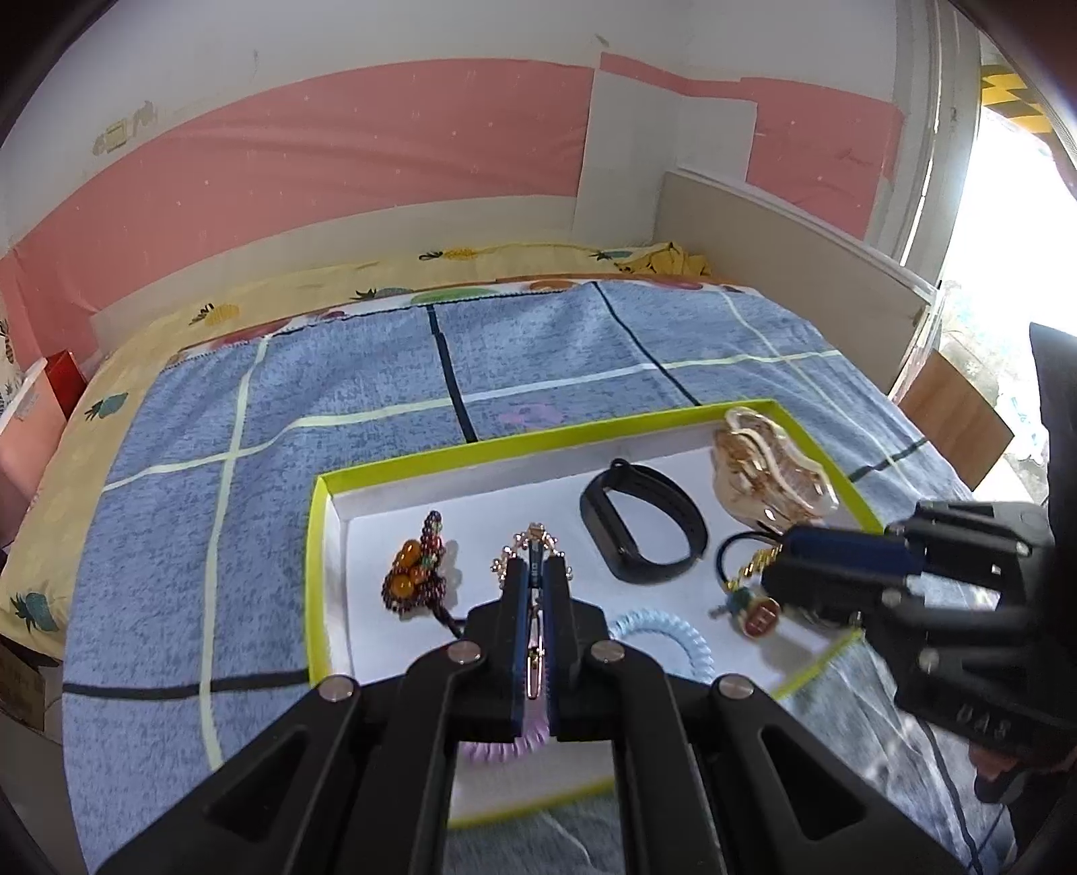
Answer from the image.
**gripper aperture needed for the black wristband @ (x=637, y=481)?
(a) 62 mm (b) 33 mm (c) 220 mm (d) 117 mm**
a

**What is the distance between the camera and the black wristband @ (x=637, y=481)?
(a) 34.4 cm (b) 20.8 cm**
b

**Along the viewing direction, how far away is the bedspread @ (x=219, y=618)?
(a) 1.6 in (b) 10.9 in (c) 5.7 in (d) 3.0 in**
c

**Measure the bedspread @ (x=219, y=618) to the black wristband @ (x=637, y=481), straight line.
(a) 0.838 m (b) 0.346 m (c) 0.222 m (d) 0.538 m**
c

